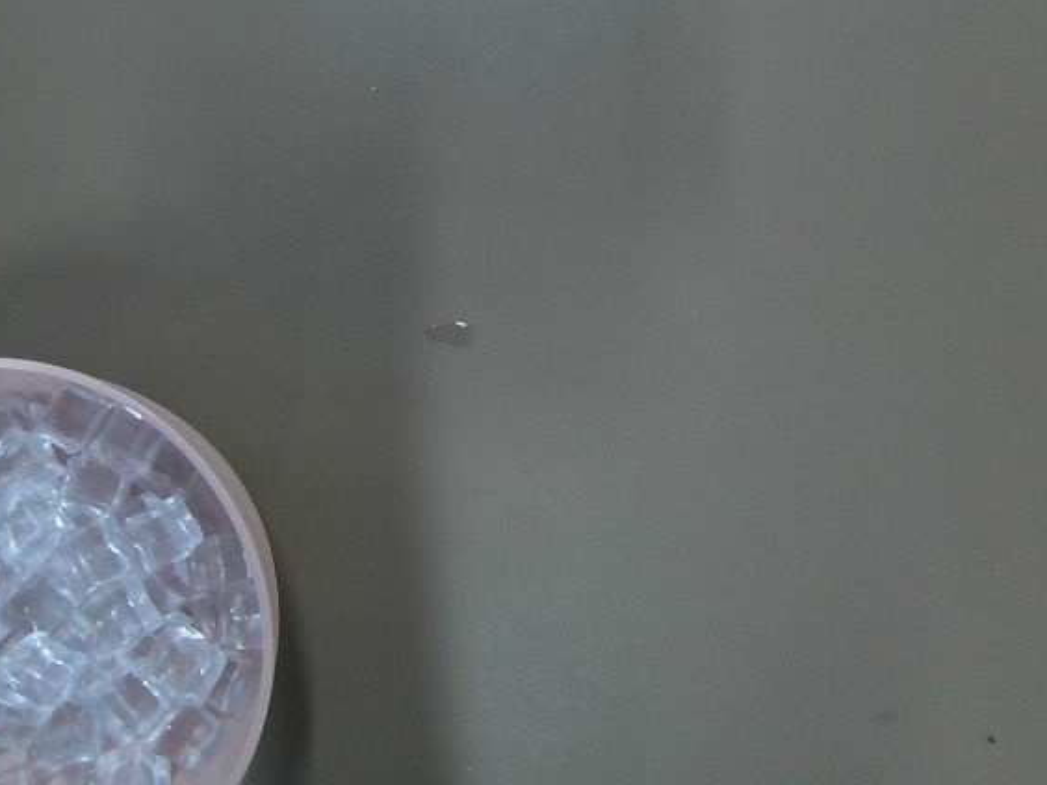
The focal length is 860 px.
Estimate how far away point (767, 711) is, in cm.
38.2
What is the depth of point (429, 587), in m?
0.389
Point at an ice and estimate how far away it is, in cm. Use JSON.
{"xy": [166, 533], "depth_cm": 33.9}
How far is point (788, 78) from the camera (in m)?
0.377
